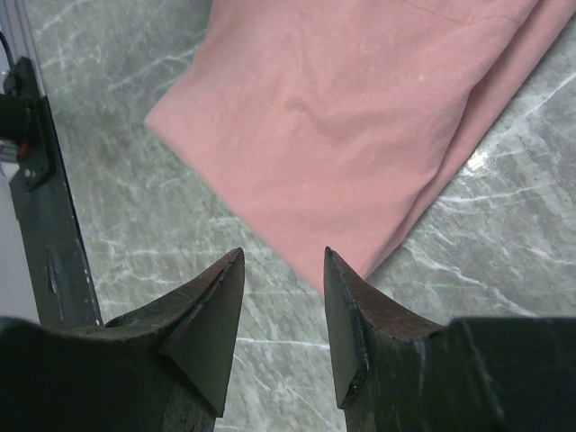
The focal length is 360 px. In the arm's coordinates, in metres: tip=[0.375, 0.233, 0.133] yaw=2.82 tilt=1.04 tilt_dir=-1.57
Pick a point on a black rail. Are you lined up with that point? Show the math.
Black rail: pixel (49, 234)
Going straight down, the gripper lands at: (362, 252)
Error right in the picture ≈ -0.430 m
Error up in the picture ≈ 0.018 m
Picture right, in the arm's axes = (cos(yaw), sin(yaw)) = (cos(2.82), sin(2.82)) = (-0.949, 0.316)
Picture up, in the arm's axes = (-sin(yaw), cos(yaw)) = (-0.316, -0.949)
Move = error right * picture right + error up * picture up = -0.430 * (-0.949, 0.316) + 0.018 * (-0.316, -0.949) = (0.402, -0.153) m
New position = tip + move = (0.375, 0.233) + (0.402, -0.153) = (0.777, 0.080) m
Length of the move = sqrt(0.402^2 + (-0.153)^2) = 0.430 m
Lined up (within 0.02 m)? 0.430 >= 0.02, so no
